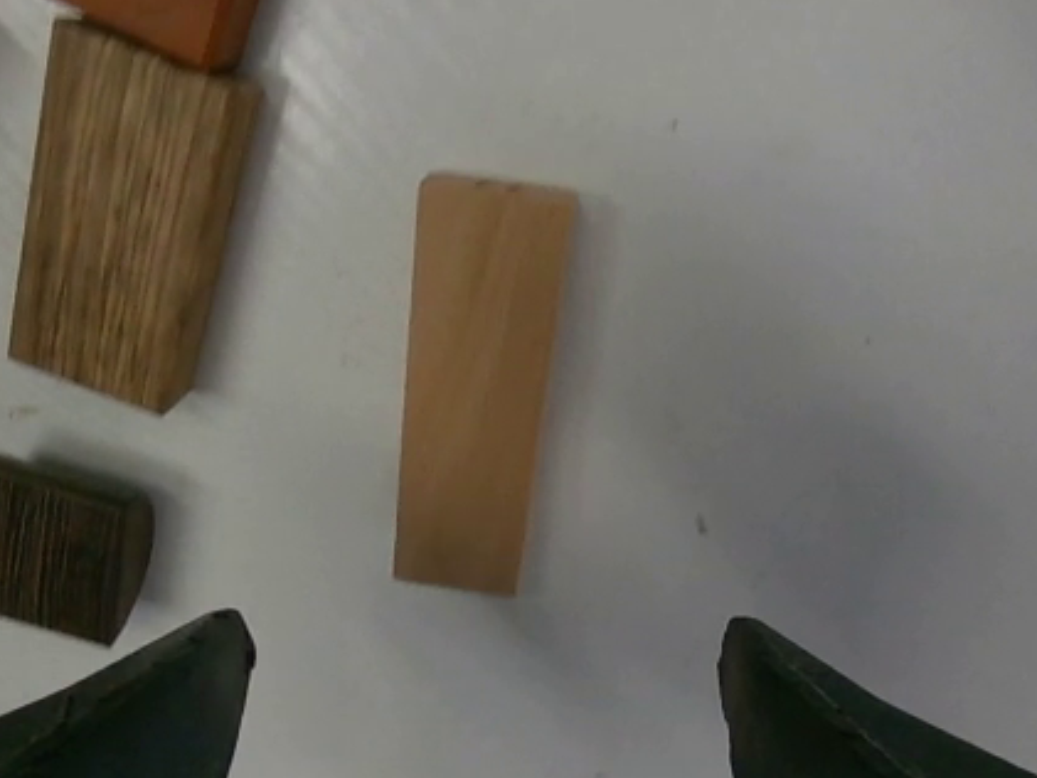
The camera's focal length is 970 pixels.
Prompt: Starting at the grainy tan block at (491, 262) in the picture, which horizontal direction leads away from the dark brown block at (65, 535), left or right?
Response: Right.

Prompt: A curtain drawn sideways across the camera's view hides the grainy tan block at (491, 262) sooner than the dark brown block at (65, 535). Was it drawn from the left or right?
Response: Right.

